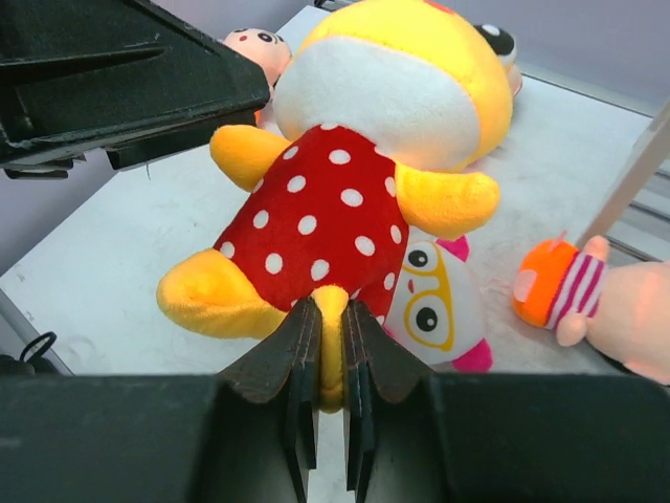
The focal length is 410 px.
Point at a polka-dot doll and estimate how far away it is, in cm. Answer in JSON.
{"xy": [384, 112], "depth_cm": 16.0}
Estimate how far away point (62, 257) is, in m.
0.57
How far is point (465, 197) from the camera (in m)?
0.14
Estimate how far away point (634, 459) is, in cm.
2.9
